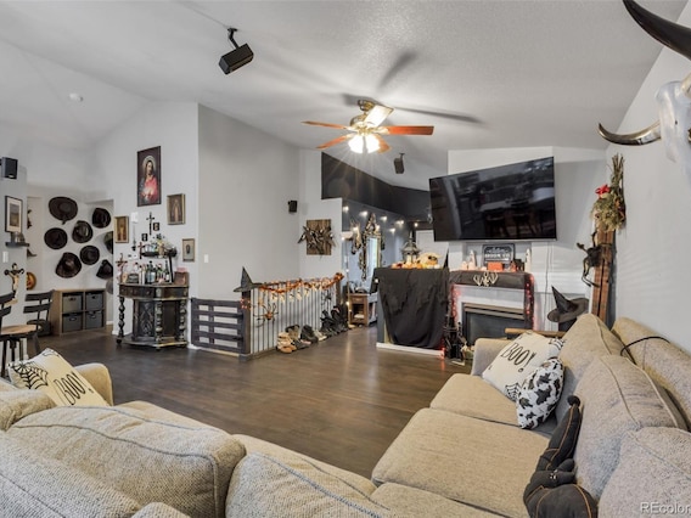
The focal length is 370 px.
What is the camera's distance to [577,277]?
4.40 m

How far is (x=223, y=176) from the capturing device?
18.6ft

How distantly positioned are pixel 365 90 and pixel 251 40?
108cm

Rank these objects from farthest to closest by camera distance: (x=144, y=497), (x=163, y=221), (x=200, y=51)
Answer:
(x=163, y=221), (x=200, y=51), (x=144, y=497)

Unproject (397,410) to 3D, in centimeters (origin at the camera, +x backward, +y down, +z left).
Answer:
(-314, 126, -43)

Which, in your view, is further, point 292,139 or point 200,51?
point 292,139

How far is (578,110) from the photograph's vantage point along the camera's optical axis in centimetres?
313

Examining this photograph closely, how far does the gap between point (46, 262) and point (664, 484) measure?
815 centimetres

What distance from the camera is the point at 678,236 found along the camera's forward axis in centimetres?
190

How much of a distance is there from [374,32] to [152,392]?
11.7 ft

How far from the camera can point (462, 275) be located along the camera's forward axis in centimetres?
471

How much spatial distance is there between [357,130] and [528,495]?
135 inches

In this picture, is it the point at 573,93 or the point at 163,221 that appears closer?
the point at 573,93

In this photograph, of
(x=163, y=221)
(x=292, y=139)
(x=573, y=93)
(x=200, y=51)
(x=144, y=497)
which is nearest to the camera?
(x=144, y=497)

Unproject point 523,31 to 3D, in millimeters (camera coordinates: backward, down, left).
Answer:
(-2101, -1254, -977)

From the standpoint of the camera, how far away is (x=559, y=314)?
3784mm

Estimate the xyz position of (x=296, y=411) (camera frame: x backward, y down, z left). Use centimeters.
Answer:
(-308, 126, 41)

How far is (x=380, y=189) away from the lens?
9233 millimetres

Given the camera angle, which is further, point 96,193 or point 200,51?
point 96,193

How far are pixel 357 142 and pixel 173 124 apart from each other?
10.5ft

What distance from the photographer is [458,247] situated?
16.6 feet

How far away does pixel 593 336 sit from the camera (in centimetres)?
208

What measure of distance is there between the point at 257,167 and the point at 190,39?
2.93 m
